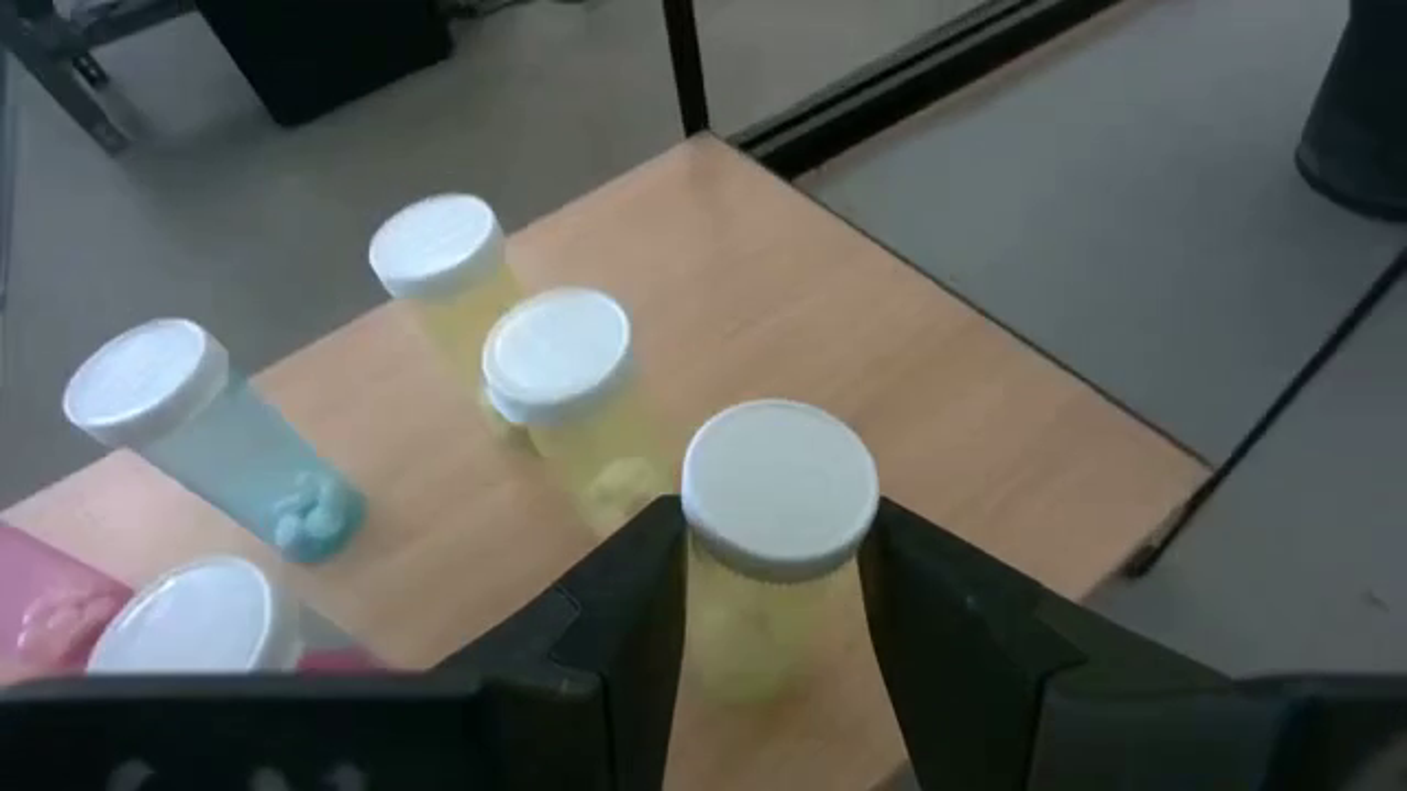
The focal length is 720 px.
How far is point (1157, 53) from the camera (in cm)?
33.7
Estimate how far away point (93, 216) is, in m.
1.995
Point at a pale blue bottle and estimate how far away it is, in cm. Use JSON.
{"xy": [159, 398], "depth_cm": 12.9}
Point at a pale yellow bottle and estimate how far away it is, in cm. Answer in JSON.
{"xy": [779, 493], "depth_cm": 9.2}
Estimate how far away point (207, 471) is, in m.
0.145
